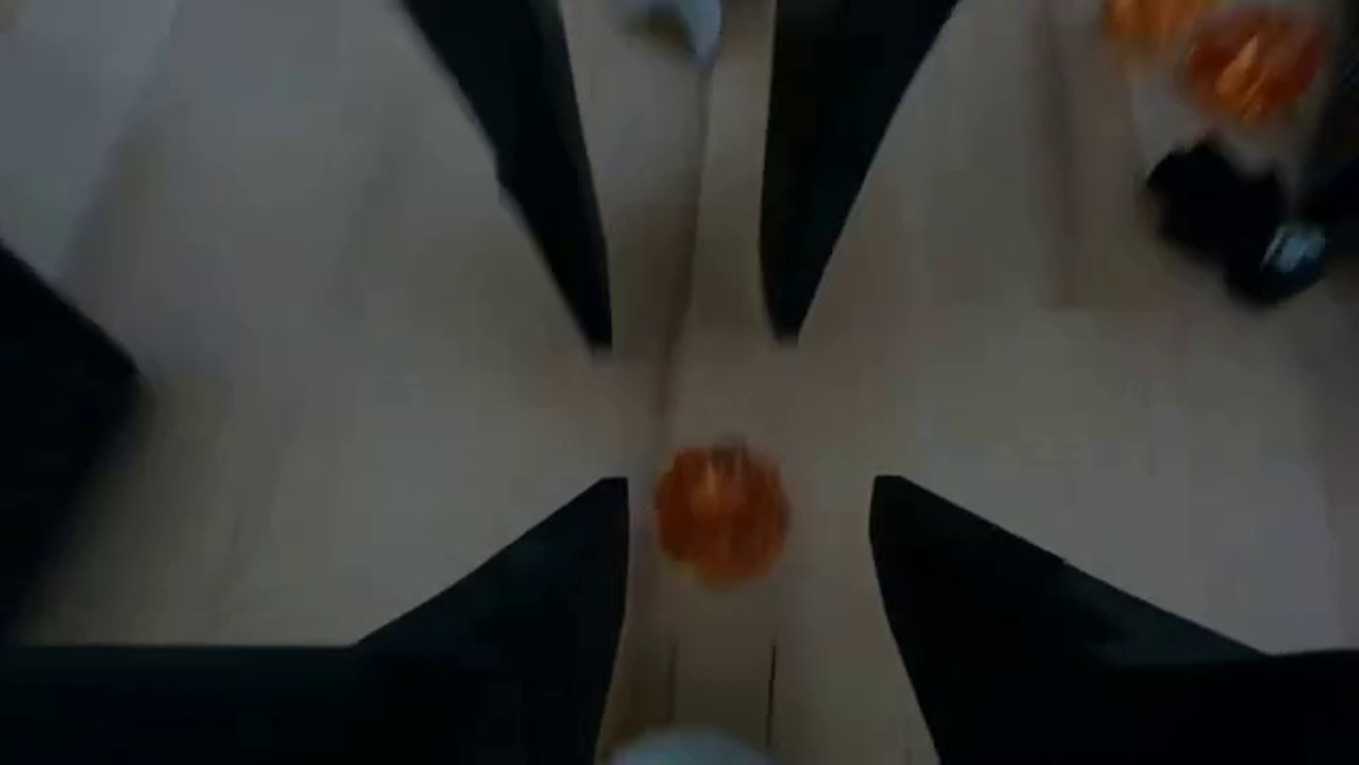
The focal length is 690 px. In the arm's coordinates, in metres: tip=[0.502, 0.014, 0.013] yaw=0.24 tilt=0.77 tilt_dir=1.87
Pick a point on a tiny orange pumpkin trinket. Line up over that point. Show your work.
Tiny orange pumpkin trinket: pixel (718, 489)
Spot straight below the gripper: (754, 507)
Error right in the picture ≈ -0.006 m
Error up in the picture ≈ 0.004 m
Picture right, in the arm's axes = (cos(yaw), sin(yaw)) = (cos(0.24), sin(0.24)) = (0.971, 0.238)
Picture up, in the arm's axes = (-sin(yaw), cos(yaw)) = (-0.238, 0.971)
Move = error right × picture right + error up × picture up = -0.006 × (0.971, 0.238) + 0.004 × (-0.238, 0.971) = (-0.007, 0.002) m
Goal = tip + move = (0.502, 0.014) + (-0.007, 0.002) = (0.495, 0.016) m
Length of the move = √((-0.007)² + 0.002²) = 0.007 m
Lined up to begin with (within 0.02 m)? 0.007 < 0.02, so yes
